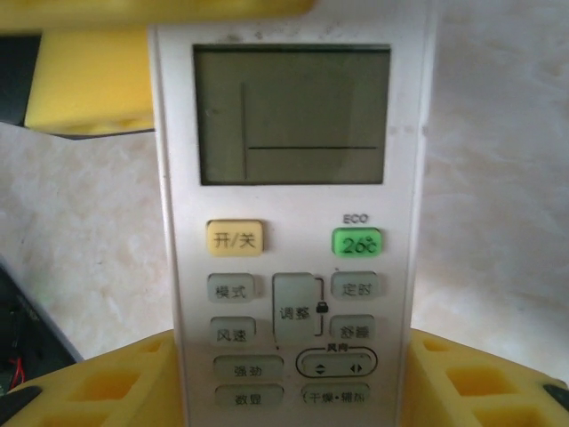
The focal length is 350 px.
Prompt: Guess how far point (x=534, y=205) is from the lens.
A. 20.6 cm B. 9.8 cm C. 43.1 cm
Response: A

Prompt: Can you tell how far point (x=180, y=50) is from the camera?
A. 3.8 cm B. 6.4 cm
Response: B

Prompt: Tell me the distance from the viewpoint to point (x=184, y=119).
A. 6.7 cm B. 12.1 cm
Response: A

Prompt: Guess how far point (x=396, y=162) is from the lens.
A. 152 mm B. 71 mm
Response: B

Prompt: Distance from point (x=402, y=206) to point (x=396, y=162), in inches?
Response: 0.4 in

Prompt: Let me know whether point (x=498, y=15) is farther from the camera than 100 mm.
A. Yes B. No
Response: A

